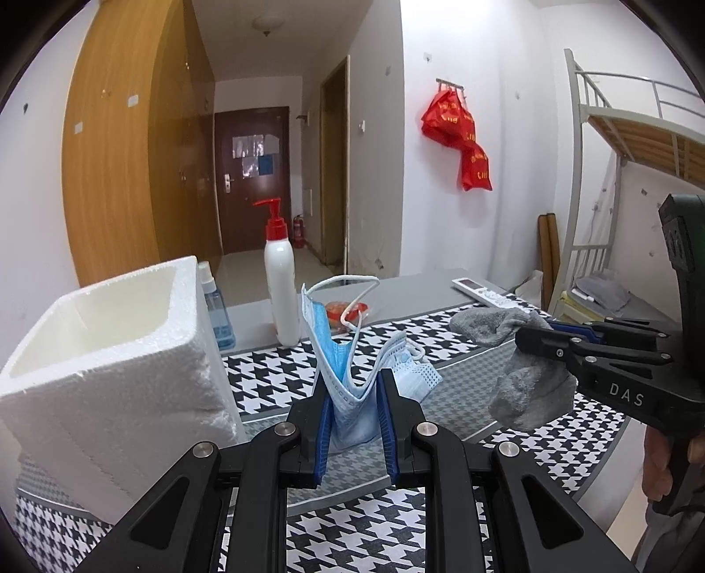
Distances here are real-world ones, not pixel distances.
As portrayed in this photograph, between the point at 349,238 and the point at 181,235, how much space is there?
1.29 m

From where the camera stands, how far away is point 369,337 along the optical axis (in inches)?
15.47

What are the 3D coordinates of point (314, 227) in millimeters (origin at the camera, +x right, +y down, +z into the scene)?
(-469, -936, 3085)

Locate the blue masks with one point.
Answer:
(348, 362)

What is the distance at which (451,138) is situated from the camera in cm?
116.4

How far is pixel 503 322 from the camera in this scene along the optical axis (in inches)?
6.48

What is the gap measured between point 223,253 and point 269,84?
8.252ft

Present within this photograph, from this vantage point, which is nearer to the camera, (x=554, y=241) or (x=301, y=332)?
(x=301, y=332)

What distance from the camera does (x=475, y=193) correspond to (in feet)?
4.77

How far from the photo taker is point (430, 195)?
135.6 centimetres

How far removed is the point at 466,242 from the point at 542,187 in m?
1.00

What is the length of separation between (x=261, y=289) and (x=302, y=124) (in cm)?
233.4

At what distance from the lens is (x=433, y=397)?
0.933 ft

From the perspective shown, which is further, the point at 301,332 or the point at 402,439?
the point at 301,332

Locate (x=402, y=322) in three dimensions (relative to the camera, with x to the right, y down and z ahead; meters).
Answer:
(0.077, 0.026, 0.434)

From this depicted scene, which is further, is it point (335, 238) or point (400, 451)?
point (335, 238)

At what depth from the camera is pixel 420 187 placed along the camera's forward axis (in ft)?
4.32

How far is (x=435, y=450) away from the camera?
0.225 feet
